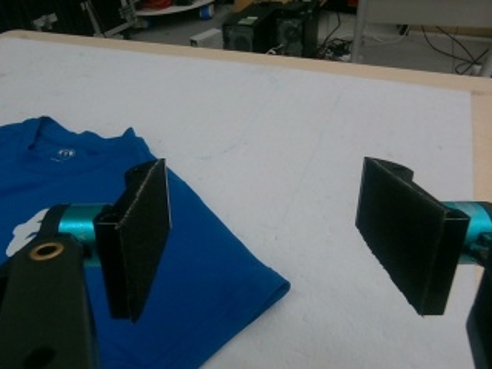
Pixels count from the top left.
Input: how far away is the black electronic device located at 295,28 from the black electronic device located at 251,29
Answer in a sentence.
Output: My estimate is 22.9 cm.
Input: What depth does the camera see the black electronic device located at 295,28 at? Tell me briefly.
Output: About 159.1 cm from the camera.
